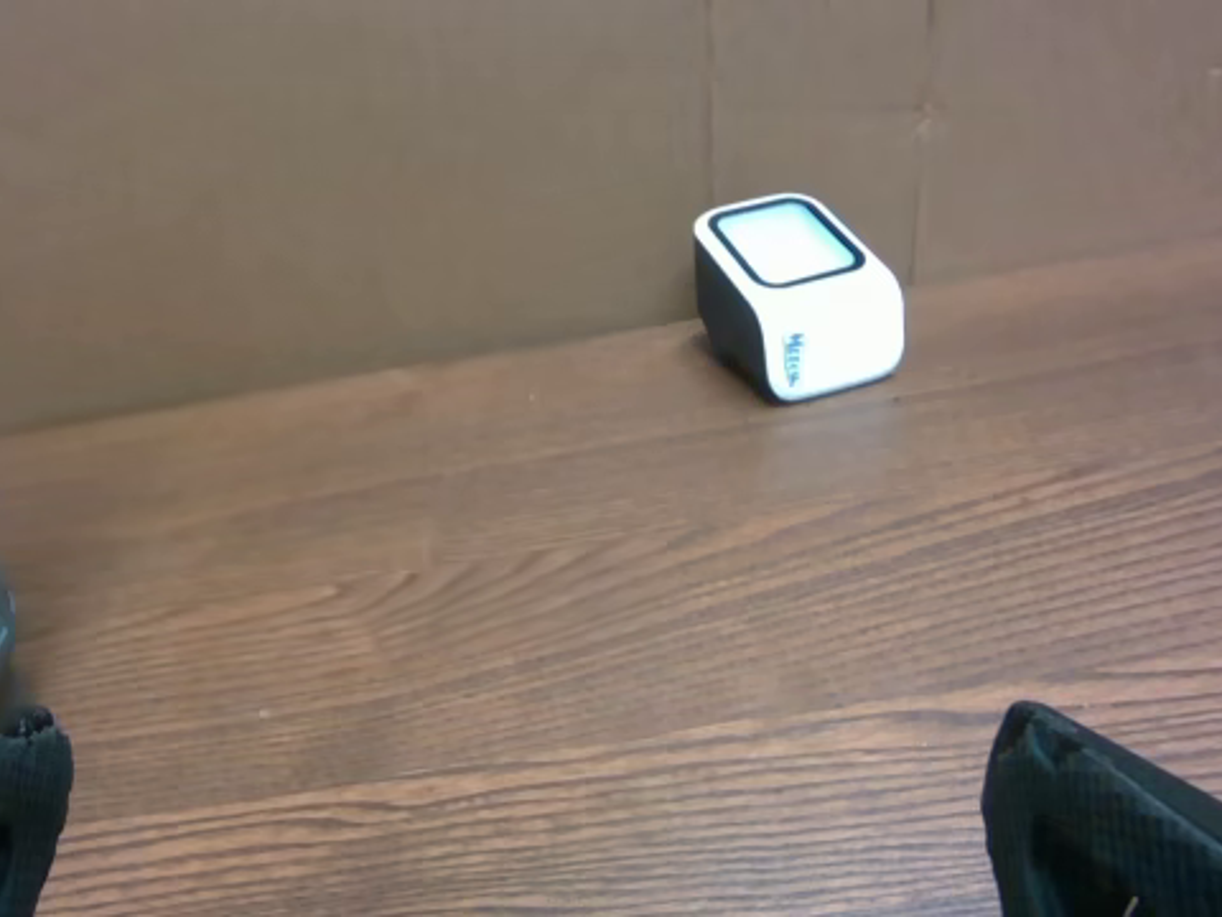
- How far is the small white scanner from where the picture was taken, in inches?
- 18.3 inches
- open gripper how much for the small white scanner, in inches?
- 4.4 inches
